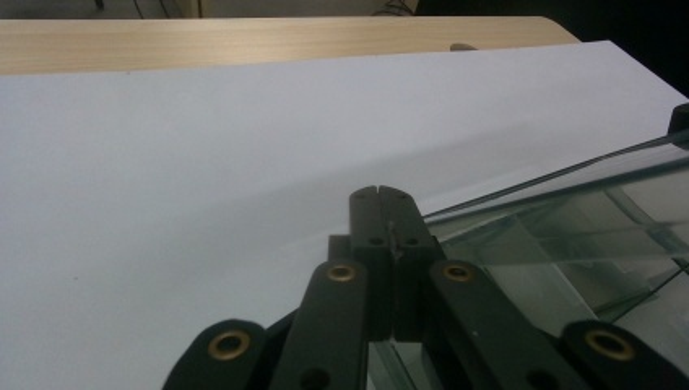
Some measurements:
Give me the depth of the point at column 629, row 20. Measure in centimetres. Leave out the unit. 83.4
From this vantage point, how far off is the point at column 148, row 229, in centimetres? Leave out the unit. 17.8
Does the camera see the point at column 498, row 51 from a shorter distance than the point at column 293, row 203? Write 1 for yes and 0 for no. 0
